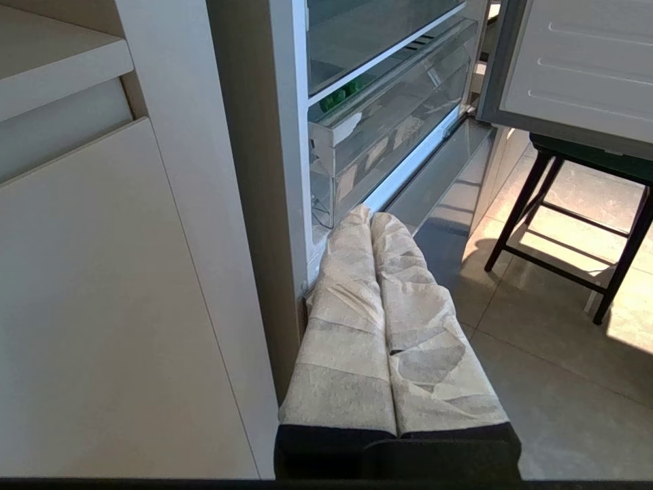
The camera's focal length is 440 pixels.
The distance from the camera to the point at 561,44 is 684 mm.
The distance from the camera to the tiled floor at 563,340 is 1389 mm.
The distance from the camera to the point at 509,335 is 1403 mm.
The distance from the camera to the point at 539,228 is 1767 mm.
The distance from the camera to the point at 30,364 is 281 mm.
The distance from the camera to the point at 585,122 is 732 mm.
